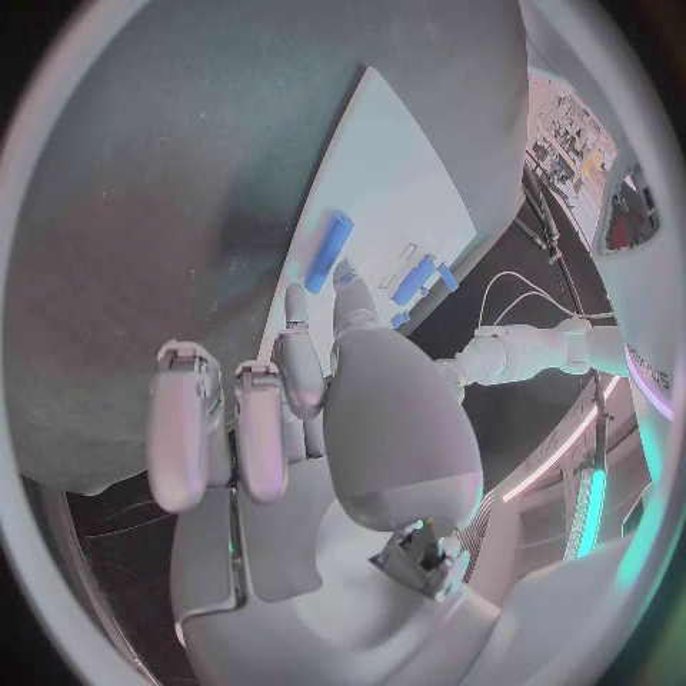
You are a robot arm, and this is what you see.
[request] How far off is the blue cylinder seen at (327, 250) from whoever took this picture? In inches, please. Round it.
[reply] 5 in or so.
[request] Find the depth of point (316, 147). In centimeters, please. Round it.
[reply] It's roughly 8 cm from the lens.
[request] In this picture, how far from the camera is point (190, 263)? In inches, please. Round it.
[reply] 3 in or so.
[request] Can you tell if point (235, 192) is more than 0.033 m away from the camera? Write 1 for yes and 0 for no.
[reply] 1
